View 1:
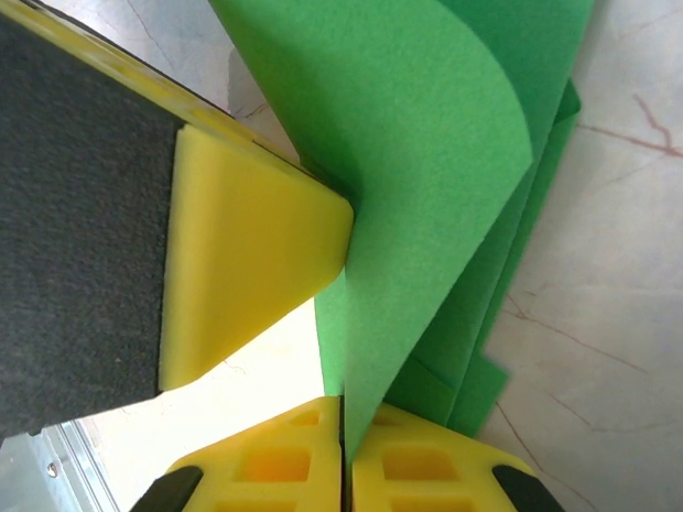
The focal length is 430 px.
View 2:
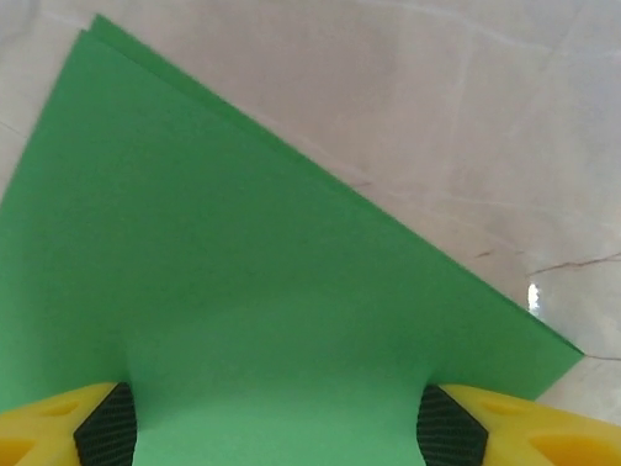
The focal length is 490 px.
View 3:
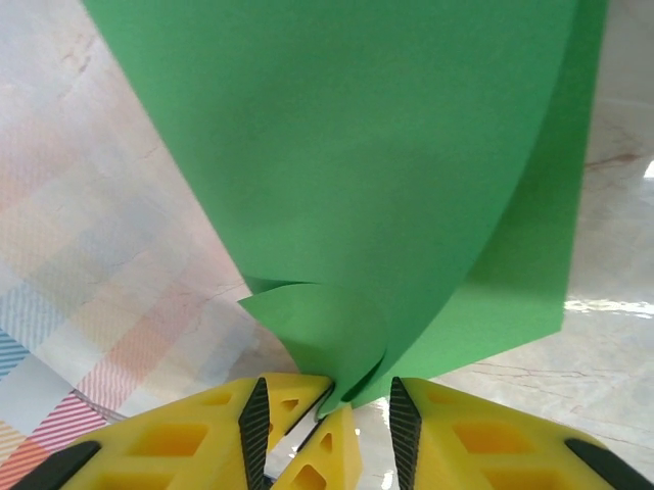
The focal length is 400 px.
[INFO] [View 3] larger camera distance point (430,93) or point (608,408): point (608,408)
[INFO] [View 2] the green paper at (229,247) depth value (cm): 8
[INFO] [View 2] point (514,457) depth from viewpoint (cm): 7
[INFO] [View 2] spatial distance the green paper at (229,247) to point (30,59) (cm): 4
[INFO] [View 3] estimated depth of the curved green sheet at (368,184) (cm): 9
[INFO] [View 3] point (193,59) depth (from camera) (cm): 9
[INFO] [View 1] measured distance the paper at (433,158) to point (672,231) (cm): 3
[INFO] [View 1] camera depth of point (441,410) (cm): 8
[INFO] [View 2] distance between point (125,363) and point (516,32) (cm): 9
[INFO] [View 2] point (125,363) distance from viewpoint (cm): 9
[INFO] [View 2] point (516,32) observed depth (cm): 7
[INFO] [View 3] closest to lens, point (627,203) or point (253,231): point (627,203)
